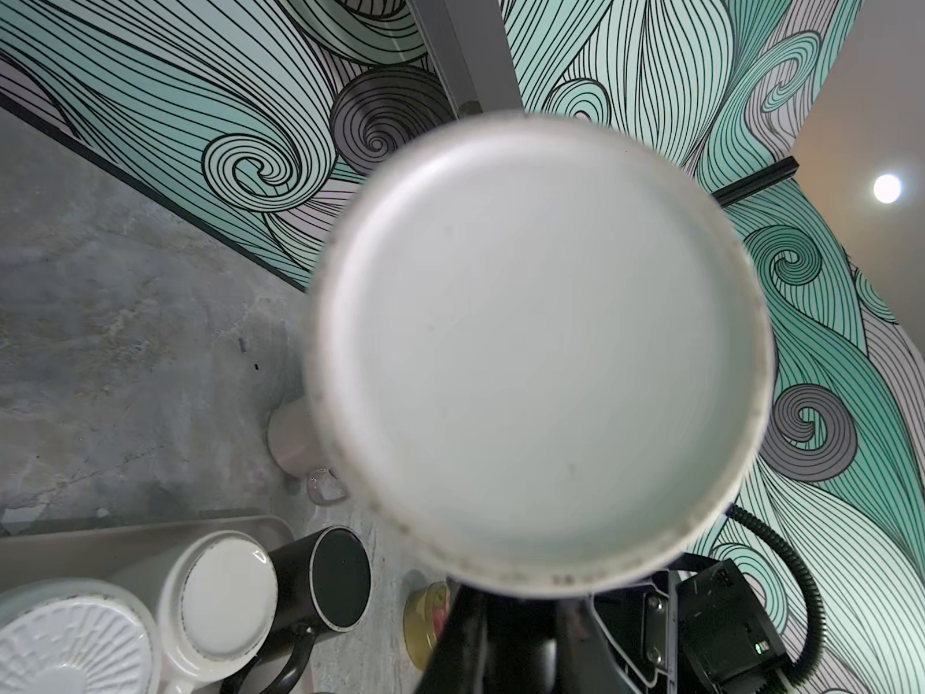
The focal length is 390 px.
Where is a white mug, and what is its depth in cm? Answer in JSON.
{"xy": [293, 439], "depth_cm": 42.7}
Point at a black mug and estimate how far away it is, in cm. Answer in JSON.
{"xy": [324, 574], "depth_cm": 31.5}
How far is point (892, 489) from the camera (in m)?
0.661
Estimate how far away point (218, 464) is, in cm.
37.4
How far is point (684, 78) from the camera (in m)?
0.575
